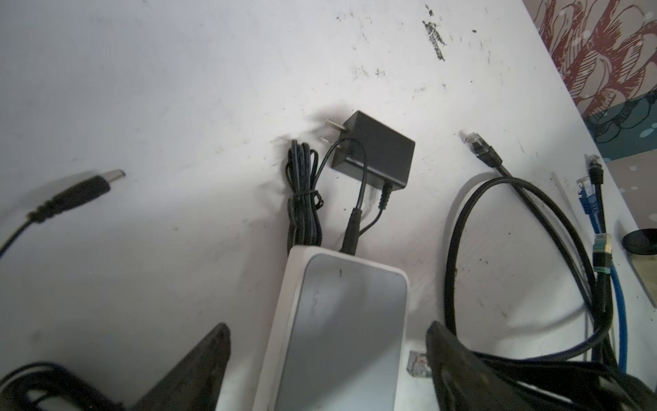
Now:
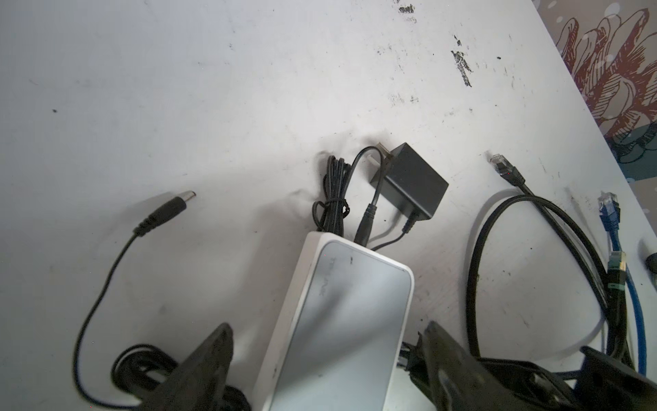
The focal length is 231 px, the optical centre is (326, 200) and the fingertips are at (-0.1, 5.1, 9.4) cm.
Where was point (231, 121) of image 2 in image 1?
[146, 93]
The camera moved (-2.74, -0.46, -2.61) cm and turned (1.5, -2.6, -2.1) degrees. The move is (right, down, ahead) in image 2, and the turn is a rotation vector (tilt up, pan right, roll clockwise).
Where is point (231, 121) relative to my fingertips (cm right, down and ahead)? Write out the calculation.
In image 1: (146, 93)
Lens distortion: small
With the camera's turn undone = (146, 93) rotated by (-1.5, 2.6, 2.1) degrees = (168, 98)
Shift in x = 168 - 231 = -63 px
Pixels from centre = 168 - 326 = -158 px
Depth = (focal length × move right - pixels from centre × move ahead) / shift = (231 × (-2.74) - (-158) × (-2.61)) / (-63) = (-632.94 - 412.38) / (-63) = -1045.32 / (-63) = 16.6 cm
Right of the camera ≈ -6.8 cm
Down from the camera ≈ -5.3 cm
From the fingertips = (right, down, depth) - fingertips = (-6.8, -5.3, 16.6) - (-0.1, 5.1, 9.4) = (-6.7, -10.4, 7.2) cm
Between the fingers? no
